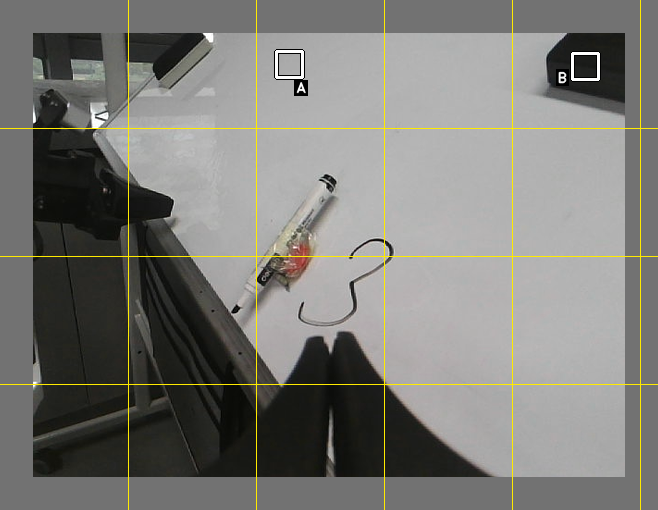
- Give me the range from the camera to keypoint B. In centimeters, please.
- 30.3 cm
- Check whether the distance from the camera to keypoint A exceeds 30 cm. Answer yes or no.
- Yes
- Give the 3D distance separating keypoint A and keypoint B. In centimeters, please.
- 37.9 cm
